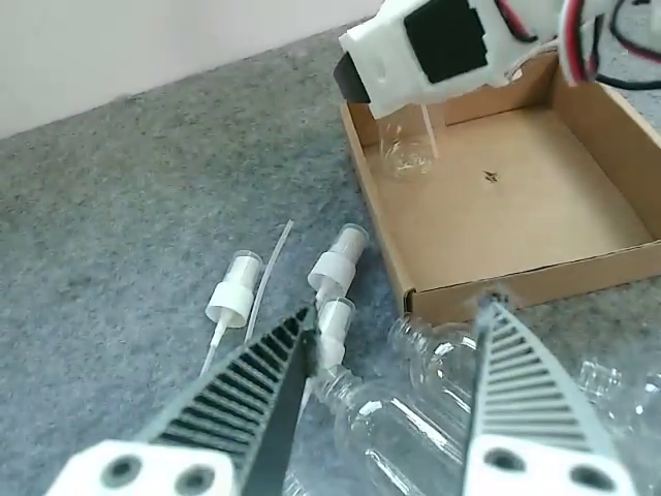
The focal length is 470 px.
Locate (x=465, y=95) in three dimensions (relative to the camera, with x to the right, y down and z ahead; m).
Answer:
(0.091, -0.102, 0.315)

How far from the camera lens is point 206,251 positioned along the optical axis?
0.296 meters

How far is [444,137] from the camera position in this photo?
324 millimetres

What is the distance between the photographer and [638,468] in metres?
0.193

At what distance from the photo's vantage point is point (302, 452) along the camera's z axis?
21.6 cm

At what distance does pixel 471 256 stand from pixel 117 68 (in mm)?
339

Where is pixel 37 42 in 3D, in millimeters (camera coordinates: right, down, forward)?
(-233, -163, 372)

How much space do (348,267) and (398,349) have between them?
51 mm

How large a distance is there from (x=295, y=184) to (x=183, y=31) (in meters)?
0.193

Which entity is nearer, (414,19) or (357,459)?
(414,19)

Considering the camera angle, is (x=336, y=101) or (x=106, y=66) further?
(x=106, y=66)

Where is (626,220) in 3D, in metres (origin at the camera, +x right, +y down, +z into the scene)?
(0.166, -0.015, 0.262)

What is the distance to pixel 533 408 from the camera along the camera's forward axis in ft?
0.279

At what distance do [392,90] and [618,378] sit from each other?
16.6 cm

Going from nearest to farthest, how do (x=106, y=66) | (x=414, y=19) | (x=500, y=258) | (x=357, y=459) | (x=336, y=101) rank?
(x=414, y=19), (x=357, y=459), (x=500, y=258), (x=336, y=101), (x=106, y=66)

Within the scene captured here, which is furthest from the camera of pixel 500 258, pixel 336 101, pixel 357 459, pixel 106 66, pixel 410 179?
pixel 106 66

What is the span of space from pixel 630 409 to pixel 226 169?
0.279 metres

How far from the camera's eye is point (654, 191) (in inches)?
9.72

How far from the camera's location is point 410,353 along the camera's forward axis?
23.4 cm

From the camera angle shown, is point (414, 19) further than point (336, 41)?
No

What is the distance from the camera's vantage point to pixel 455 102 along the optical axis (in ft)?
1.041

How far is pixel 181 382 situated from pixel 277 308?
0.207 ft

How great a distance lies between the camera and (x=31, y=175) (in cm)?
36.9
